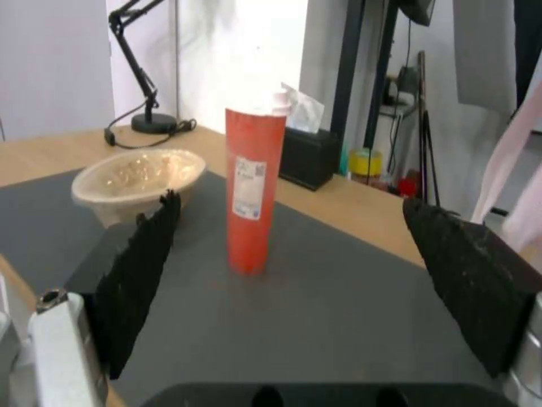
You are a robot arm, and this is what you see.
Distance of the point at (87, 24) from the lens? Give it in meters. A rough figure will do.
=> 1.11 m
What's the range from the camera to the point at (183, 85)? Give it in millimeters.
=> 1074 mm
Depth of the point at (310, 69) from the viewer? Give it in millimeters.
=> 846 mm
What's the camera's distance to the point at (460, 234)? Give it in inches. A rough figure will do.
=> 4 in
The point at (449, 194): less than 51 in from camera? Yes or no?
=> No
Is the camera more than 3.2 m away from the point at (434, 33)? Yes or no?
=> No
